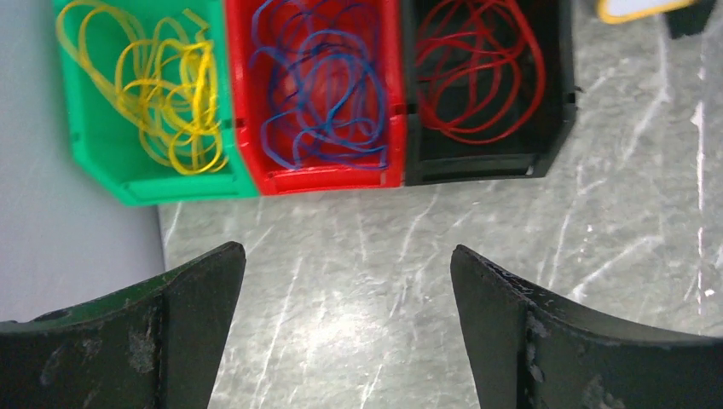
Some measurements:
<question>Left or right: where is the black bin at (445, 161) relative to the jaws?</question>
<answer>right</answer>
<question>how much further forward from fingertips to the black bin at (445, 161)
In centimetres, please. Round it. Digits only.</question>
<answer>13</answer>
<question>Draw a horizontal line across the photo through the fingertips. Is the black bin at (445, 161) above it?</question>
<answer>yes</answer>
